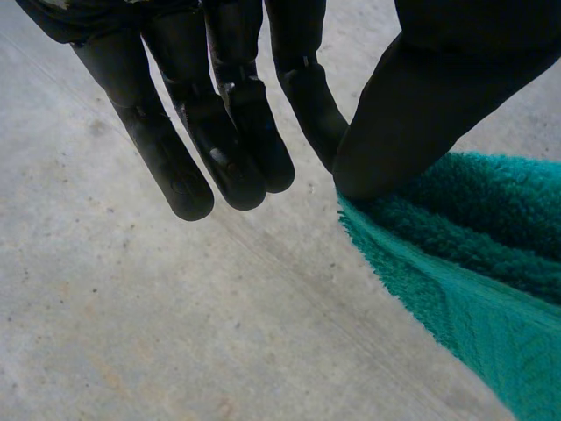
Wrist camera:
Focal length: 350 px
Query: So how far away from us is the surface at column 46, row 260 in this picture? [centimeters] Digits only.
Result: 68.1
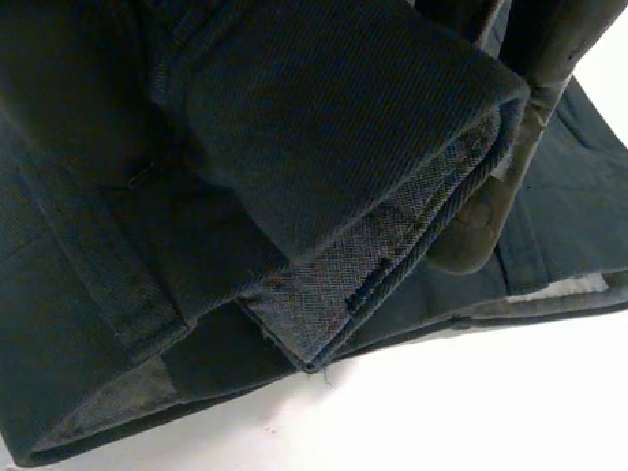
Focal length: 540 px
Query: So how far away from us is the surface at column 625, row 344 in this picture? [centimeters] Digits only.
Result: 26.6
